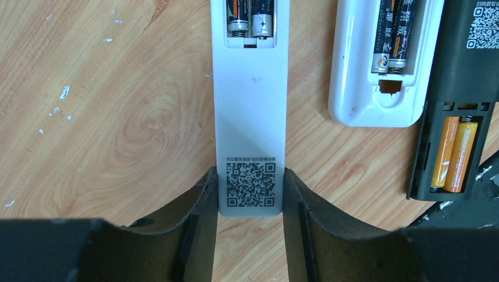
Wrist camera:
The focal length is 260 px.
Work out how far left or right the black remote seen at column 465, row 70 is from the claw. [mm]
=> 110 mm right
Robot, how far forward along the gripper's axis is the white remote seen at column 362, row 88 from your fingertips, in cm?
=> 1.8 cm
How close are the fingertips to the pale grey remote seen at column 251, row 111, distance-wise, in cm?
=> 4.2 cm
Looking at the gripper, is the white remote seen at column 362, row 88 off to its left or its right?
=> right
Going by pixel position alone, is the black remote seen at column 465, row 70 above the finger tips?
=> yes
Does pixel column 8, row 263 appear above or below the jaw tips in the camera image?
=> below
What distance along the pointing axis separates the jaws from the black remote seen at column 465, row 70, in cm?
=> 3.0 cm
